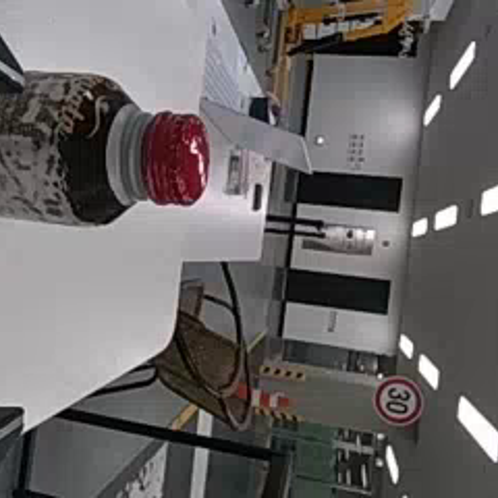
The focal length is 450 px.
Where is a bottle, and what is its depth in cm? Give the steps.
Pixel: (50, 154)
Opposite edges: (45, 73), (45, 220)
Span in the image = 220 - 73 = 147 px
True span ≈ 5.9 cm
Distance = focal length · true span / span in the image = 450 · 5.9 / 147 = 18.1 cm
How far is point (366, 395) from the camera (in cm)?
491.1
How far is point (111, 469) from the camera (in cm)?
234.0
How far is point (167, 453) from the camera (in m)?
3.112
